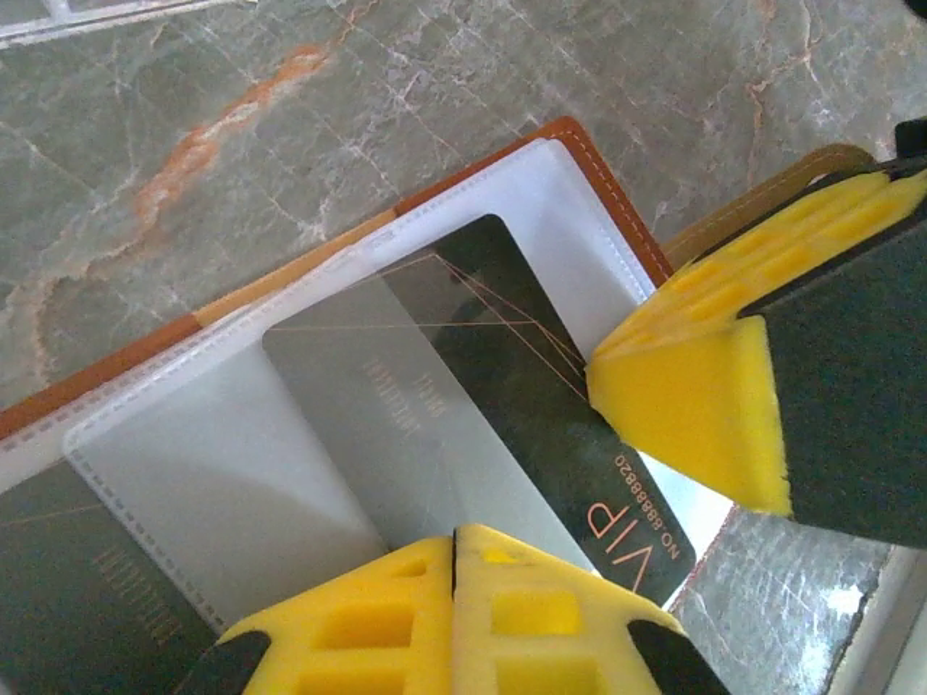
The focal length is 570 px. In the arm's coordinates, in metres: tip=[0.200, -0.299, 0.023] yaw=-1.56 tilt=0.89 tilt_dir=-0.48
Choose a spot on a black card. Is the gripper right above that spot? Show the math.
Black card: pixel (436, 377)
Where the gripper would land: (431, 556)
Error right in the image ≈ -0.003 m
Error up in the image ≈ 0.031 m
Image right, in the arm's axes = (cos(yaw), sin(yaw)) = (cos(-1.56), sin(-1.56)) = (0.011, -1.000)
Image up, in the arm's axes = (-sin(yaw), cos(yaw)) = (1.000, 0.011)
Move = error right × image right + error up × image up = -0.003 × (0.011, -1.000) + 0.031 × (1.000, 0.011) = (0.031, 0.003) m
New position = tip + move = (0.200, -0.299) + (0.031, 0.003) = (0.231, -0.296) m
Length of the move = √(0.031² + 0.003²) = 0.031 m
Lined up (within 0.02 m)? 0.031 ≥ 0.02, so no
